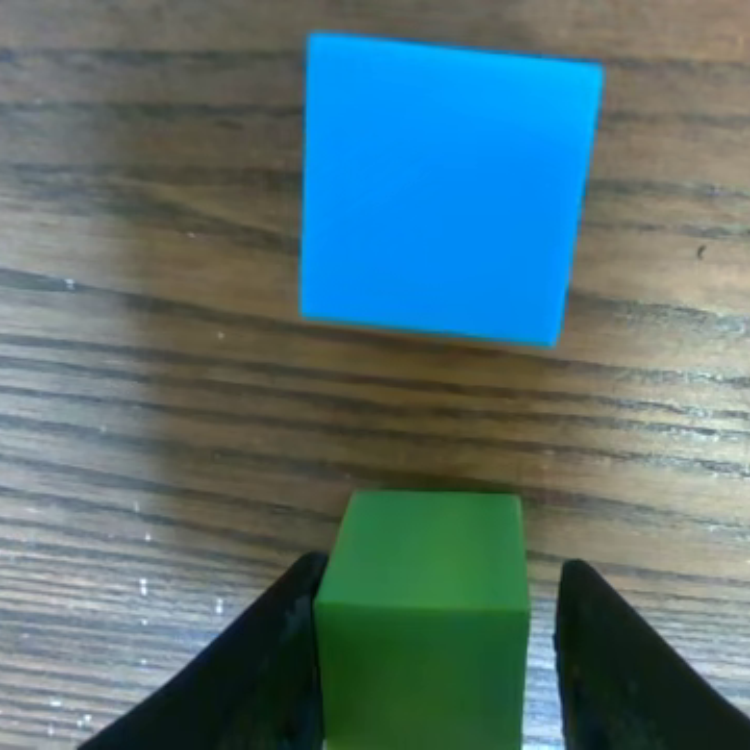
Operator: Moving your eyes upward from the bottom of the picture, which do you hit first: the green cube located at (423, 607) or the blue cube located at (451, 128)?
Robot: the green cube
Operator: When a scanner sweeps this picture from top to bottom, does it reach the green cube located at (423, 607) earlier than the blue cube located at (451, 128)?
Robot: no
